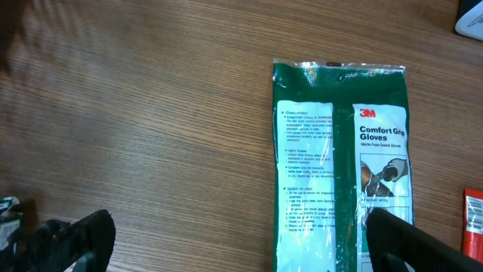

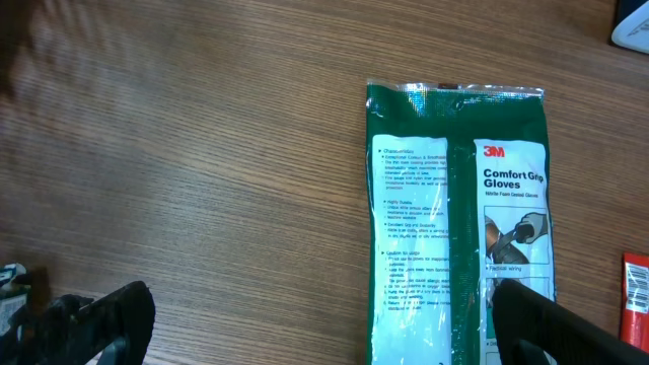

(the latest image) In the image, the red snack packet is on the right.
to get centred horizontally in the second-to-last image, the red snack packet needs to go left.
